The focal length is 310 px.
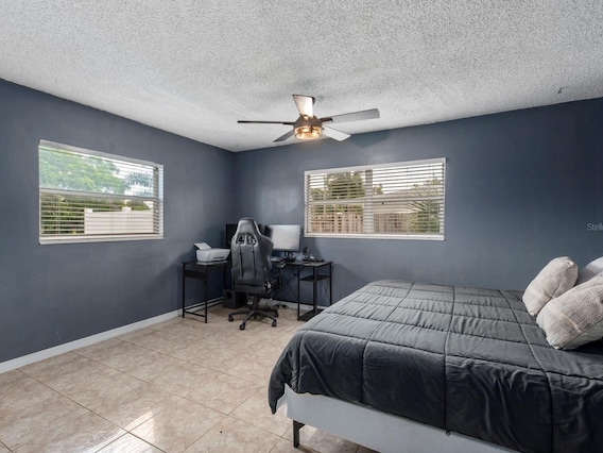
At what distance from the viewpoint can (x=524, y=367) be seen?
139 centimetres

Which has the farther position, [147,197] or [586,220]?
[147,197]

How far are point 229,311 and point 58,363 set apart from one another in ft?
6.80

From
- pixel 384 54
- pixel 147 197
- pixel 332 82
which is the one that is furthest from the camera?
pixel 147 197

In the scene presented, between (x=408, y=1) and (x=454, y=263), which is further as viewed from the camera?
(x=454, y=263)

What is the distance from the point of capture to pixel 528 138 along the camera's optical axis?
3.38 metres

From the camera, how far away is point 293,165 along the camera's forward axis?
4679 millimetres

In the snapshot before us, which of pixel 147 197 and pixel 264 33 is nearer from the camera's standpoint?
pixel 264 33

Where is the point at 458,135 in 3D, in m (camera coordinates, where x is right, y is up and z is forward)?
(1.82, 1.06, 3.70)

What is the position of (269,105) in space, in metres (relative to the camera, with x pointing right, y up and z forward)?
(-0.34, 1.25, 3.20)

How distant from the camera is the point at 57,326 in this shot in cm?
289

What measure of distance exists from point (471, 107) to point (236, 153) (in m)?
3.44

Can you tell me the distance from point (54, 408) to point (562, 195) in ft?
15.6

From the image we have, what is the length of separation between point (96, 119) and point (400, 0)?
313cm

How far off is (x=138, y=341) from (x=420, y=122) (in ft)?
13.4

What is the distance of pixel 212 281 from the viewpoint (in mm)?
4710

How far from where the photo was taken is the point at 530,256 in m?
3.40

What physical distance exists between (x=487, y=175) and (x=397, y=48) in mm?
2061

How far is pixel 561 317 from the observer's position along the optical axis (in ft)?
5.35

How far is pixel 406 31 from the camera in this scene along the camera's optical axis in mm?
2012

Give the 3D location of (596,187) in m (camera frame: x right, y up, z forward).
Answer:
(2.85, 0.38, 3.13)

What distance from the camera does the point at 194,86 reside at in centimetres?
273

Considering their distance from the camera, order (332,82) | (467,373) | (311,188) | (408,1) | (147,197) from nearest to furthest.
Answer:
1. (467,373)
2. (408,1)
3. (332,82)
4. (147,197)
5. (311,188)
